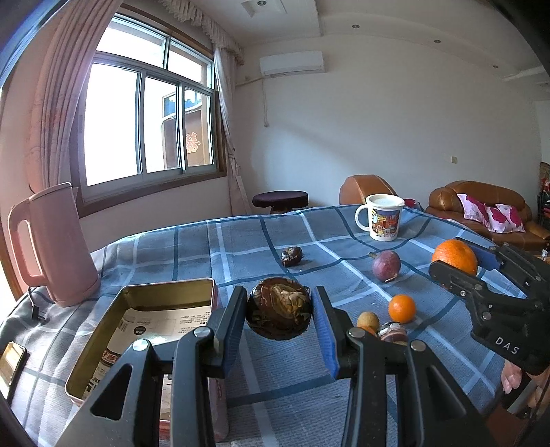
<question>As seen in the photo, which lies farther from the camera: the point at (201, 154) or the printed mug near (382, 217)?</question>
<answer>The farther one is the point at (201, 154).</answer>
<question>Where along the depth axis is the purple passion fruit near (386, 265), counting from the camera, in cm?</question>
<answer>Around 29.2 cm.</answer>
<question>Find which of the point at (254, 209) and the little tan fruit near (367, 320) lies farther from the camera.</question>
<answer>The point at (254, 209) is further away.</answer>
<question>Let me know the depth of the small dark fruit near (291, 257). Answer in cm.</question>
<answer>That's 38.4 cm.</answer>
<question>Distance, the little tan fruit near (367, 320) to the small dark fruit near (291, 257), in cm?</question>
<answer>I get 20.1 cm.</answer>
<question>I'd like the distance from the camera to the checked tablecloth near (192, 254). Answer in cm.</question>
<answer>About 42.0 cm.</answer>
